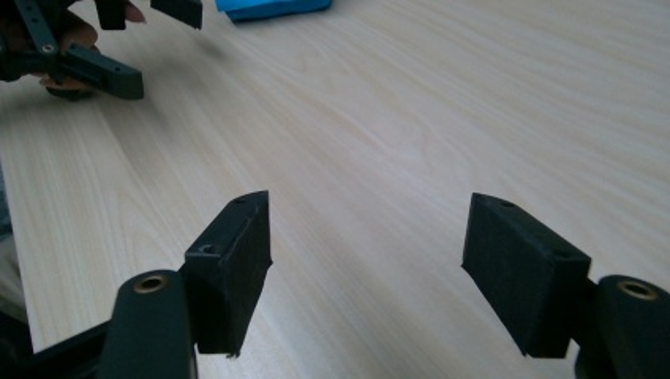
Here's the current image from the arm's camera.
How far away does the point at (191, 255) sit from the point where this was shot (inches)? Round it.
~3 in.
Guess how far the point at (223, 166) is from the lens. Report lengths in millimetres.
~237 mm.
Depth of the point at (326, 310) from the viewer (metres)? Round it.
~0.17 m.
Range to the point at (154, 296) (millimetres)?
~61 mm.
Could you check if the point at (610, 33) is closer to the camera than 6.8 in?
No.
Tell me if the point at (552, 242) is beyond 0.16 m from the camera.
No.
